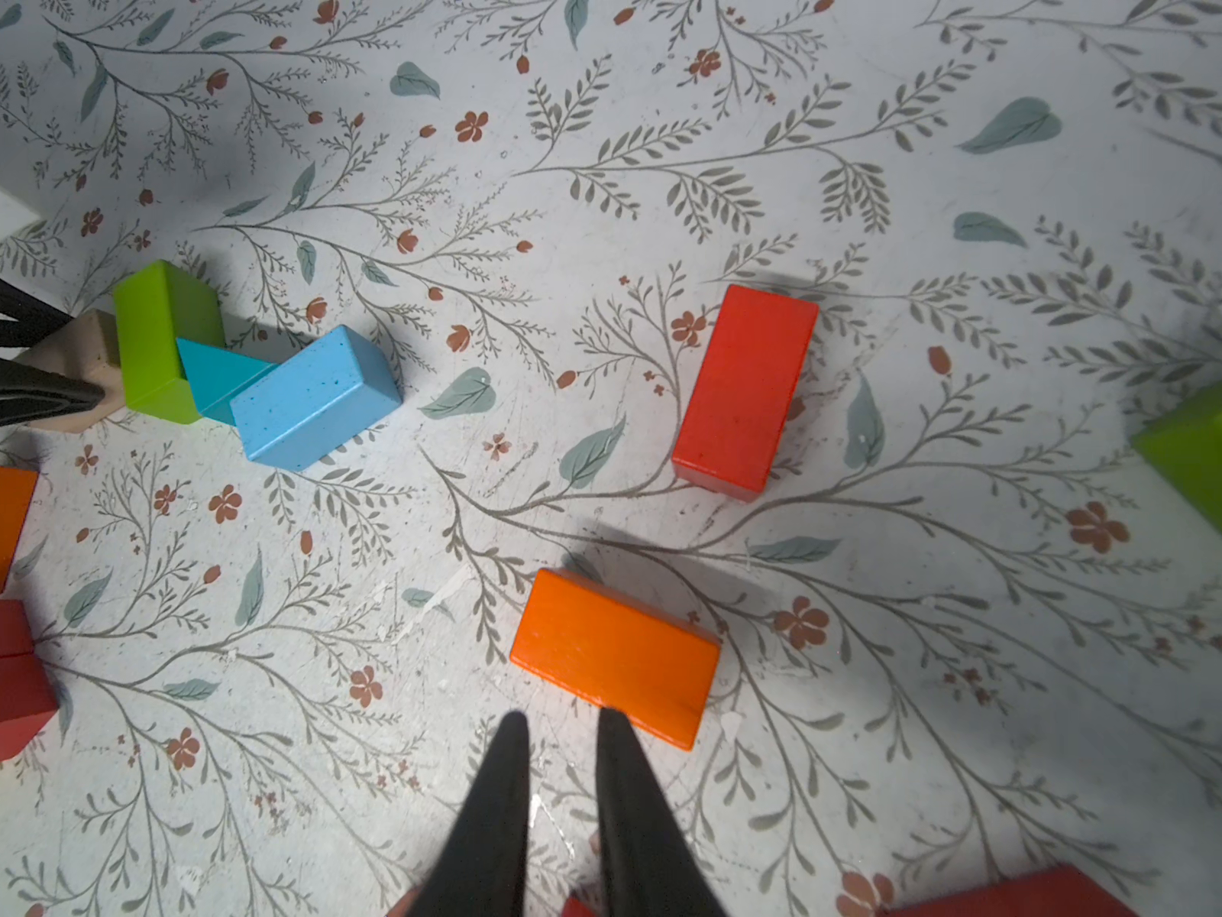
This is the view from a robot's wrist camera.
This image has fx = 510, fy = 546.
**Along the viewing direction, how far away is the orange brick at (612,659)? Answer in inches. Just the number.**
6.1

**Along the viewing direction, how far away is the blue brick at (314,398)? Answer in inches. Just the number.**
7.9

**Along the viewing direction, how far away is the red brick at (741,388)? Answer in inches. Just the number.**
6.4

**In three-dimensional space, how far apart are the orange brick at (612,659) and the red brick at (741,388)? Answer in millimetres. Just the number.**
88

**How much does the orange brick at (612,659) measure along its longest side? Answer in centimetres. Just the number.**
6.0

